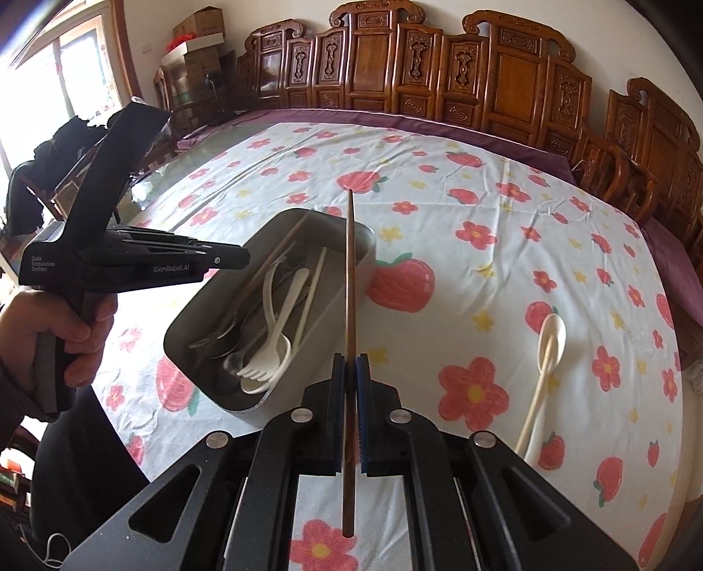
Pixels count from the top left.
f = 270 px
For this image, determine the depth of the spot at <403, 371>.
A: 9 in
B: 5 in

A

Compute the depth of the spot at <186, 461> in camera coordinates.
A: 2 in
B: 3 in
C: 5 in
D: 8 in

A

Which object lies further away from the lens, the spot at <293, 180> or the spot at <158, 420>?
A: the spot at <293, 180>
B: the spot at <158, 420>

A

Quick one: depth of the spot at <291, 113>?
A: 189 in
B: 47 in
C: 94 in

B

